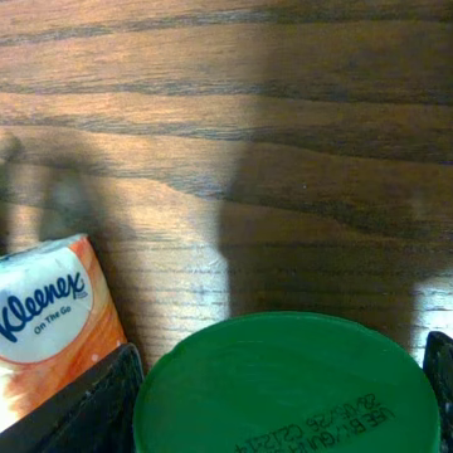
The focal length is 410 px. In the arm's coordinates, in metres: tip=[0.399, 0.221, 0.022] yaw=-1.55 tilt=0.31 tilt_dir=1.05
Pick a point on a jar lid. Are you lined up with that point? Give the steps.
Jar lid: pixel (283, 376)
Spot straight below the gripper: (271, 374)
Gap right in the image ≈ 0.005 m
Gap up in the image ≈ 0.007 m
Image right, in the arm's axes = (cos(yaw), sin(yaw)) = (cos(-1.55), sin(-1.55)) = (0.021, -1.000)
Image up, in the arm's axes = (-sin(yaw), cos(yaw)) = (1.000, 0.021)
Move = gap right × image right + gap up × image up = 0.005 × (0.021, -1.000) + 0.007 × (1.000, 0.021) = (0.007, -0.005) m
Goal = tip + move = (0.399, 0.221) + (0.007, -0.005) = (0.406, 0.216) m
Length of the move = √(0.007² + (-0.005)²) = 0.009 m
Lined up (within 0.02 m)? 0.009 < 0.02, so yes
